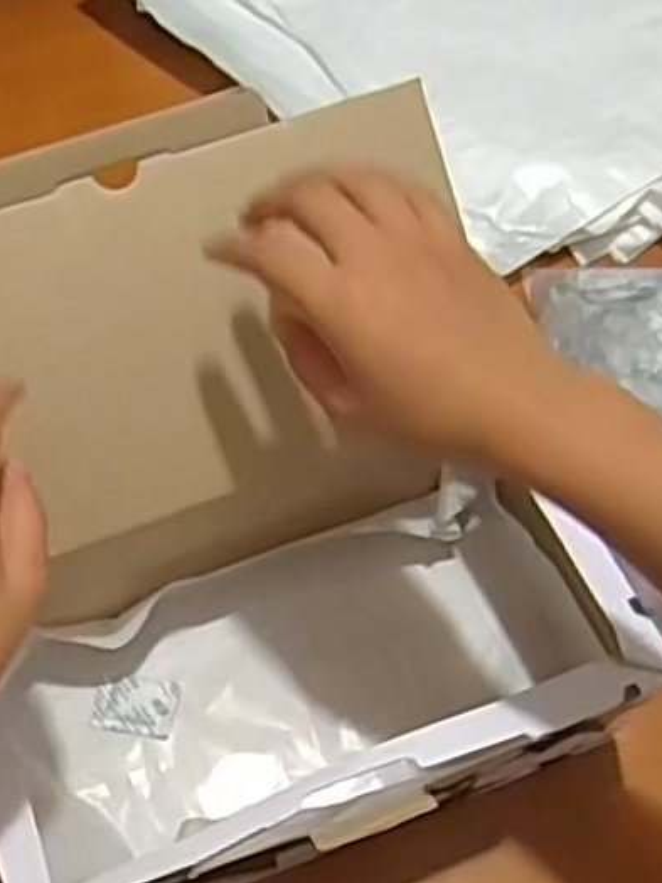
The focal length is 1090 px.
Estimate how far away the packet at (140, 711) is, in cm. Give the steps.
Endpoints: (93, 698), (176, 712)
Physical size: about 4.2 cm
Size in the image = sqrt((176 - 93)^2 + (712 - 698)^2) = 84 px
Depth = focal length * physical size / size in the image = 1090 * 4.2 / 84 = 54.5 cm
